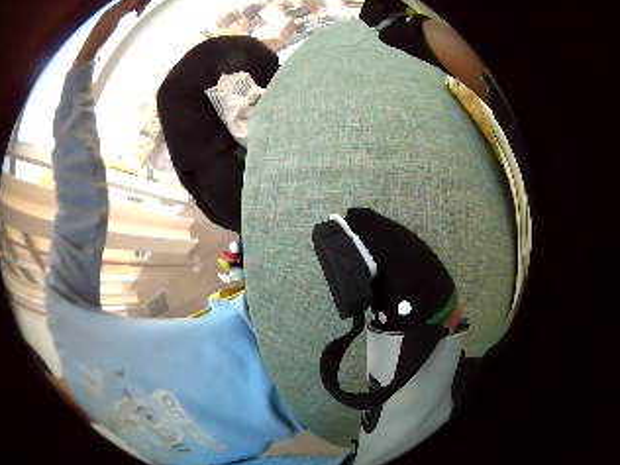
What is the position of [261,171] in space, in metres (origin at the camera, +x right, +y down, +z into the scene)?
(-0.050, -0.066, 0.150)

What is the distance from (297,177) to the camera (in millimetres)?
134

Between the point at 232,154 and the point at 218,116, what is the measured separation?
12.8 cm

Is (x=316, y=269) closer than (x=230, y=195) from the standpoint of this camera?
Yes

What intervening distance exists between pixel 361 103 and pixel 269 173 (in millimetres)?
117

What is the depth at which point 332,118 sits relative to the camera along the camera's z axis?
0.405ft

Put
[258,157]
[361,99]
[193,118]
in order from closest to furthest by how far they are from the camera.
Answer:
[361,99] → [258,157] → [193,118]

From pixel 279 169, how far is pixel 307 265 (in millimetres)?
95

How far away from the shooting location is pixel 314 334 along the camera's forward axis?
0.117 m

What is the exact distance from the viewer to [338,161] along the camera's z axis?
0.396 feet

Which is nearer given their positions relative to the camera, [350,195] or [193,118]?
[350,195]

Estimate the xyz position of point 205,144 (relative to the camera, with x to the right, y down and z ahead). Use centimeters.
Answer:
(-28.0, -24.8, 31.1)

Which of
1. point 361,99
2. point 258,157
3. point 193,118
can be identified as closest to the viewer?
point 361,99

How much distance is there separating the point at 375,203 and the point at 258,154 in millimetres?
135

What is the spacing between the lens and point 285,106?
145 millimetres

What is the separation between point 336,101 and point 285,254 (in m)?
0.160

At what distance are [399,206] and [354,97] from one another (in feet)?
0.374

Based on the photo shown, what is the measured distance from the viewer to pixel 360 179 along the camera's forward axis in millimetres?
114

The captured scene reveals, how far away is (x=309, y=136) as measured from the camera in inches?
5.19

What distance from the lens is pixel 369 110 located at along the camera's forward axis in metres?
0.110

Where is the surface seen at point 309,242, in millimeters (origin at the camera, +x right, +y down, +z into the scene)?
(-1, 8, 126)

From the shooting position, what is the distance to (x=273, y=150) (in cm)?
14.6
